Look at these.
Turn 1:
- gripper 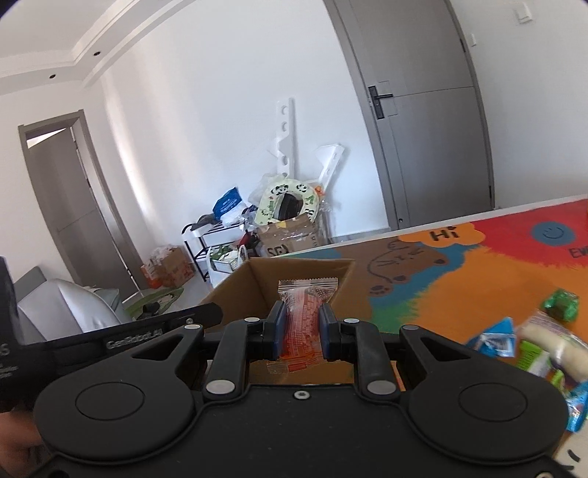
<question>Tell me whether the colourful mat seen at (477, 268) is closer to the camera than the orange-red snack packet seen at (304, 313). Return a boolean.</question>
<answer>false</answer>
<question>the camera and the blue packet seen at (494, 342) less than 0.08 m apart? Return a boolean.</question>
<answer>false</answer>
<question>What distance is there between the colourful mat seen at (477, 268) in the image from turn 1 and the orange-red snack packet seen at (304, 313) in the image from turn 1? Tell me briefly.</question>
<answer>It comes to 0.34 m.</answer>
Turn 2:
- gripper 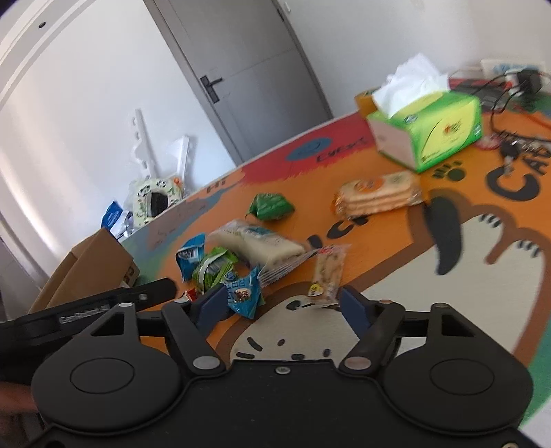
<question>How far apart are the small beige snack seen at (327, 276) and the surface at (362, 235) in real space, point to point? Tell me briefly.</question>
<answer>Roughly 0.06 m.</answer>
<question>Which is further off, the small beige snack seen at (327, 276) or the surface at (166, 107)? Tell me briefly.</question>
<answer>The surface at (166, 107) lies farther out.</answer>
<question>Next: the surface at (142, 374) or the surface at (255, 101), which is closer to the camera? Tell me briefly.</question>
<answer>The surface at (142, 374), by the look of it.</answer>
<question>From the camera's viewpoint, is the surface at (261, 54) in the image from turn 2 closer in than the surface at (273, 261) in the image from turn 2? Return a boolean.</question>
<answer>false</answer>
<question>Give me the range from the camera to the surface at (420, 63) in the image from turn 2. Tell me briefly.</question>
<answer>It's roughly 0.25 m from the lens.</answer>
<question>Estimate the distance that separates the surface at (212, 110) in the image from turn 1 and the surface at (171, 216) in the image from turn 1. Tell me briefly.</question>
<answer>I'd say 1.06 m.</answer>
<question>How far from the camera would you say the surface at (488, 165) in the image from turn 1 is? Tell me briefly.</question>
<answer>Depth: 1.60 m.</answer>
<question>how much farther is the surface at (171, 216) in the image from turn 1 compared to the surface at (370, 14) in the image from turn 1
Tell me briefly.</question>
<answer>by 1.04 m</answer>
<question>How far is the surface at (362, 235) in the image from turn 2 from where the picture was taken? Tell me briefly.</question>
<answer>I'd estimate 0.23 m.</answer>
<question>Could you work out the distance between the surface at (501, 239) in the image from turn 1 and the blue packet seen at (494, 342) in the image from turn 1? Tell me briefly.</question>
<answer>Just about 0.26 m.</answer>
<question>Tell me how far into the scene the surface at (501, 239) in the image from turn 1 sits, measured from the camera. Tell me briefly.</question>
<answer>0.38 m, roughly.</answer>
